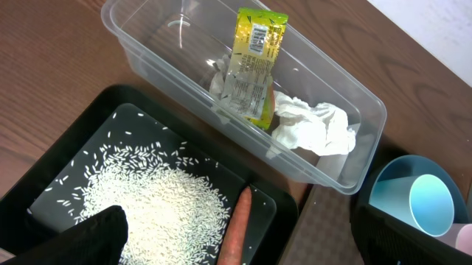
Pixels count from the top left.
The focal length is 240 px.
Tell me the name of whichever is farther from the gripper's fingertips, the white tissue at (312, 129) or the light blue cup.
light blue cup

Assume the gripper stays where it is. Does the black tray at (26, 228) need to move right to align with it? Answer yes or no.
Yes

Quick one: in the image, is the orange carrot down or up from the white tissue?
down

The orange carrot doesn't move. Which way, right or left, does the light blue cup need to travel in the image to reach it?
left

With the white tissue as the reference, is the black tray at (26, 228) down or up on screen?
down

